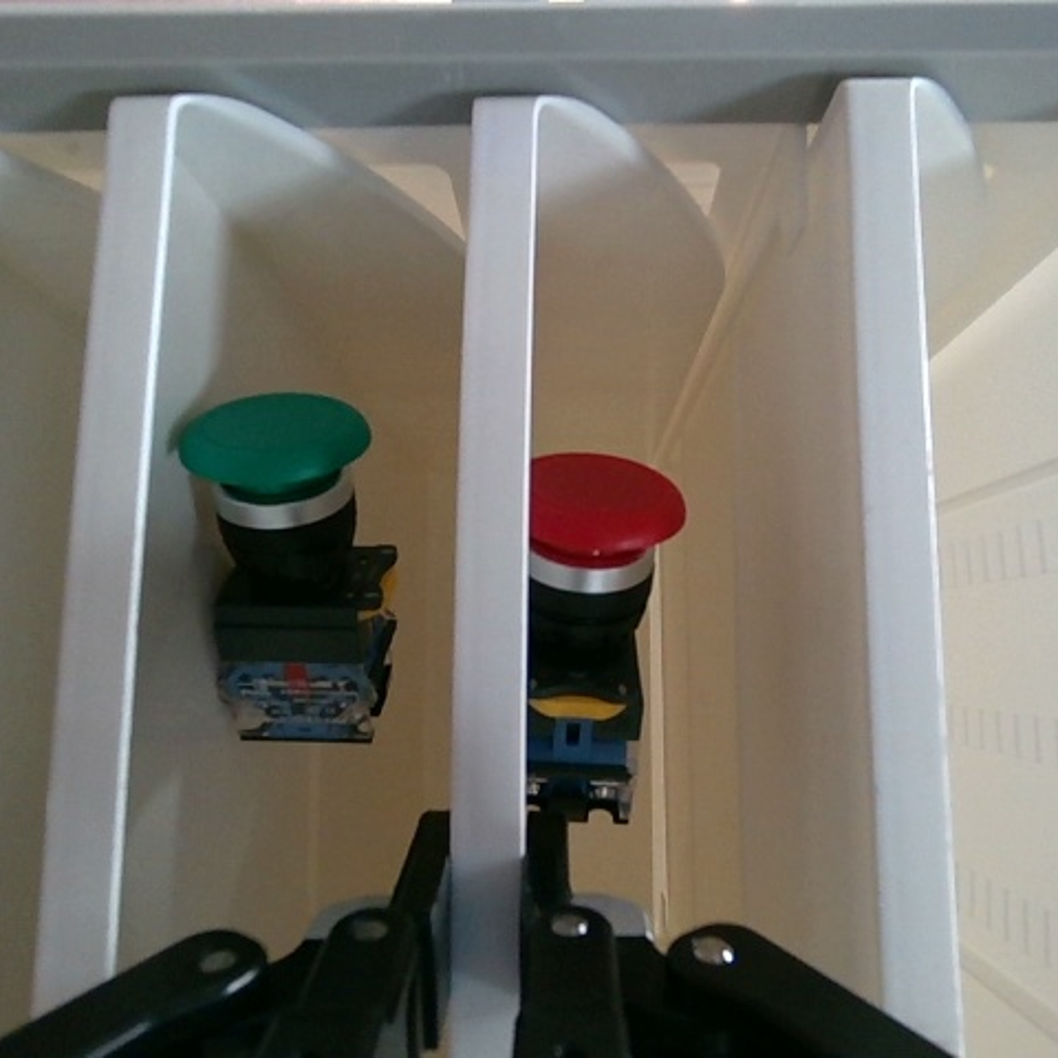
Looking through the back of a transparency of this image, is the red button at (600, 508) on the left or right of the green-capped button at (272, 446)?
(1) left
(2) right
(1)
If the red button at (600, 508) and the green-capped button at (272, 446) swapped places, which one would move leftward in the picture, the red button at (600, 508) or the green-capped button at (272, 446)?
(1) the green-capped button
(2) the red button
(2)
